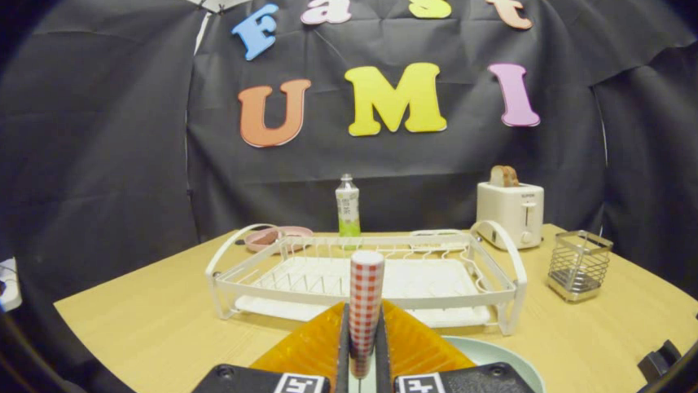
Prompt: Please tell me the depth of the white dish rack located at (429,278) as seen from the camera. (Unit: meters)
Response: about 0.442 meters

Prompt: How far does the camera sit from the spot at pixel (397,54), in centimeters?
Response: about 86.1 centimeters

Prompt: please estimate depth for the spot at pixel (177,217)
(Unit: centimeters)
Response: about 92.0 centimeters

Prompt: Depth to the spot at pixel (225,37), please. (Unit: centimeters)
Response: about 97.1 centimeters

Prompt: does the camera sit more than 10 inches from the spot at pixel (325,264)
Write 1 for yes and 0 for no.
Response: 1

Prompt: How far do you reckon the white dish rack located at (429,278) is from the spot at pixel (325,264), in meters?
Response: about 0.216 meters

